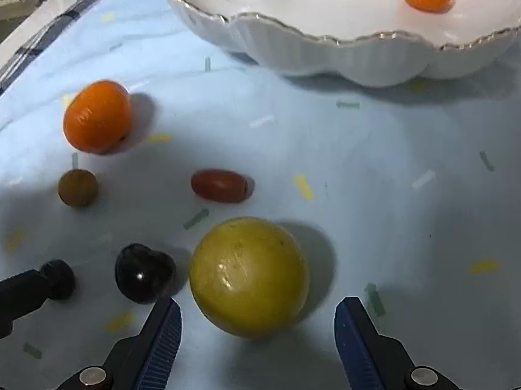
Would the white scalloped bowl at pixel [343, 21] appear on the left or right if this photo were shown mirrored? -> left
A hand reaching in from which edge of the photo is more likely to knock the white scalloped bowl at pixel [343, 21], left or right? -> right
